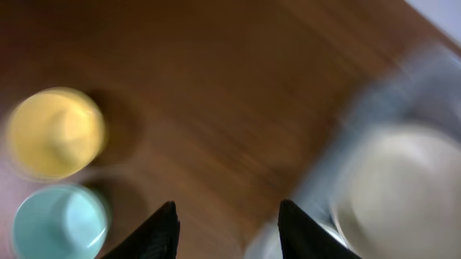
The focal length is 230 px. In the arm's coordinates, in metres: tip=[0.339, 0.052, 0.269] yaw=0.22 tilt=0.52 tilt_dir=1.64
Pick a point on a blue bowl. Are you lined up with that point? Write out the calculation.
Blue bowl: pixel (60, 225)
Spot straight below the gripper: (215, 161)
Gap right in the picture ≈ -0.234 m
Gap up in the picture ≈ -0.098 m
Picture right, in the arm's axes = (cos(yaw), sin(yaw)) = (cos(0.22), sin(0.22)) = (0.976, 0.218)
Picture up, in the arm's axes = (-sin(yaw), cos(yaw)) = (-0.218, 0.976)
Move = gap right · picture right + gap up · picture up = -0.234 · (0.976, 0.218) + (-0.098) · (-0.218, 0.976) = (-0.207, -0.147) m
Target = tip + move = (0.339, 0.052) + (-0.207, -0.147) = (0.132, -0.095) m
Length of the move = √((-0.207)² + (-0.147)²) = 0.254 m
Lined up (within 0.02 m)? 0.254 ≥ 0.02, so no
